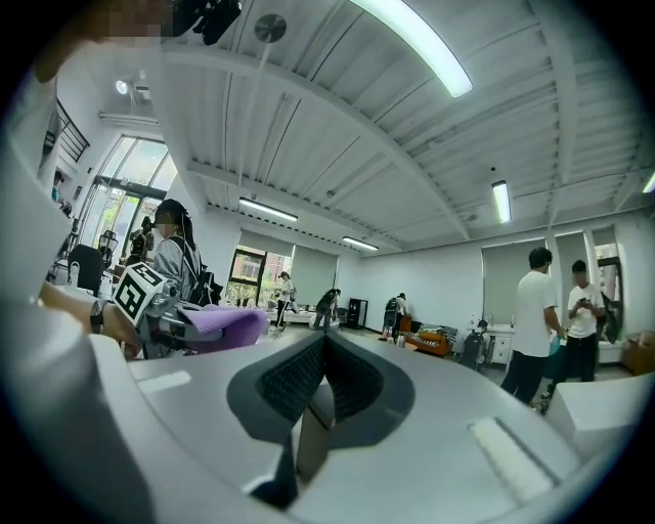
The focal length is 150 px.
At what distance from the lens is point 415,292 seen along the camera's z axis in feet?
13.233

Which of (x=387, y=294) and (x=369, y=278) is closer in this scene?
(x=387, y=294)

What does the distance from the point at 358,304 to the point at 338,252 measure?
6.698ft

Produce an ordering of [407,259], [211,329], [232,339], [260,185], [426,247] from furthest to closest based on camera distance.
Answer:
[407,259]
[426,247]
[260,185]
[232,339]
[211,329]

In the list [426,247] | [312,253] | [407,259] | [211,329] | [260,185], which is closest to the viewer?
[211,329]

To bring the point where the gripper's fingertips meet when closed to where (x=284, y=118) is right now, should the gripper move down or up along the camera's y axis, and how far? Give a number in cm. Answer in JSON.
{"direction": "up", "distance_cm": 158.2}

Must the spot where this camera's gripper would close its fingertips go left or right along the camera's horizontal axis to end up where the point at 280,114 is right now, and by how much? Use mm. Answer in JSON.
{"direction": "left", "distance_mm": 493}

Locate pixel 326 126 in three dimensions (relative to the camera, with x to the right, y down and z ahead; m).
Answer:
(0.006, -1.432, 1.438)

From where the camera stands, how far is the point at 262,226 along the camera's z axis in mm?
4534

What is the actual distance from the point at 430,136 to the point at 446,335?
3645mm

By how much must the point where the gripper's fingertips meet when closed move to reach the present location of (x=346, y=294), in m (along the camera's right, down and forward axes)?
(0.753, 1.424, 5.550)

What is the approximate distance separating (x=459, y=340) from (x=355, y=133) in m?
4.558

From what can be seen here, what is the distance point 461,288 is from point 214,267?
21.333 ft

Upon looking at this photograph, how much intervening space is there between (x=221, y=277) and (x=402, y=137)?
4.992 m

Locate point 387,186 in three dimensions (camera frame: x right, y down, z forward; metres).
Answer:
(0.978, -1.092, 2.280)

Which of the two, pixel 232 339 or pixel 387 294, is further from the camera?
pixel 387 294

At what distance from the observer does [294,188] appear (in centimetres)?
271.3

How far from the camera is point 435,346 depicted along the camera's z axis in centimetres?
262.4

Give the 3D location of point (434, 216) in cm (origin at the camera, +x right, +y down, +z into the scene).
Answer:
(223.2, -79.1, 278.0)

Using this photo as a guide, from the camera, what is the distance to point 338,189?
256.3cm

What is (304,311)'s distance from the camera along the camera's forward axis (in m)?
5.017

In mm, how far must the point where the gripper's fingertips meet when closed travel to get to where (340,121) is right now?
1935

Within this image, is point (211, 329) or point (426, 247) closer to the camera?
point (211, 329)

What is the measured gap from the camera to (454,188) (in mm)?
1886

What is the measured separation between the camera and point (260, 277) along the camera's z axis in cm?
453.0

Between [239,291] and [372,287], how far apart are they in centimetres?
438.1

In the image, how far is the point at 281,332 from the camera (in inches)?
147.24
